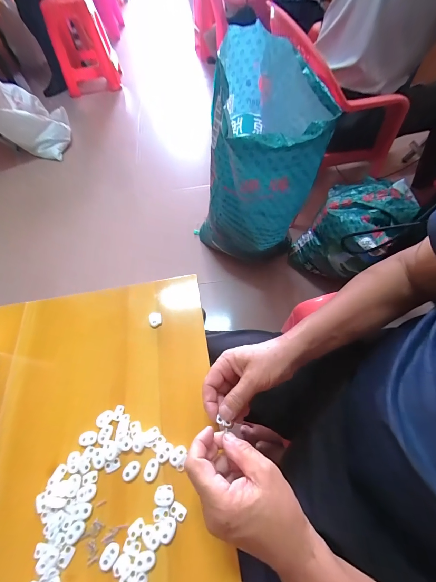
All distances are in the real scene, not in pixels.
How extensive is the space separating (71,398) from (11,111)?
161.9 centimetres

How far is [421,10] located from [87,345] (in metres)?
1.11

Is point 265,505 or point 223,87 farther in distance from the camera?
point 223,87

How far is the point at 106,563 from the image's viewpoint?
0.906 ft

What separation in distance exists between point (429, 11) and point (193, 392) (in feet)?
3.53

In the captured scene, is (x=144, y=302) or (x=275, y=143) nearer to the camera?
(x=144, y=302)

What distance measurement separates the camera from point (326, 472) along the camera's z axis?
37.1cm

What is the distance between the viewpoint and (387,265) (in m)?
0.36

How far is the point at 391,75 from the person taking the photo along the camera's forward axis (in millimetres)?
767

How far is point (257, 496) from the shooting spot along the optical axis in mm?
231

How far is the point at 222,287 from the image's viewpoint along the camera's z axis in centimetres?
102.7

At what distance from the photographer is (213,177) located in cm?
83.3

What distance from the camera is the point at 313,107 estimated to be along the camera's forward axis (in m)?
0.64

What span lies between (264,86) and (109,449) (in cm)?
89.3

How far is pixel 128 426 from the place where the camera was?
1.118 ft

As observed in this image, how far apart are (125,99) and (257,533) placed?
2490 mm

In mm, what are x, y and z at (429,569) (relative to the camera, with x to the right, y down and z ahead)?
(232, 304, 282)

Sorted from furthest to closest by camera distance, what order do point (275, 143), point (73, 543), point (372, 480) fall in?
point (275, 143)
point (372, 480)
point (73, 543)

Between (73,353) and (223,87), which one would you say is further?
(223,87)

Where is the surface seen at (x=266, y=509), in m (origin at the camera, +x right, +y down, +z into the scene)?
(0.042, 0.189, 0.223)

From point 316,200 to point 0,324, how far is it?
1.52 metres

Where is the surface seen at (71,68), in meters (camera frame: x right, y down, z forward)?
(-1.092, -1.665, 1.923)

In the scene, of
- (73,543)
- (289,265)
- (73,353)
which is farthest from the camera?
(289,265)
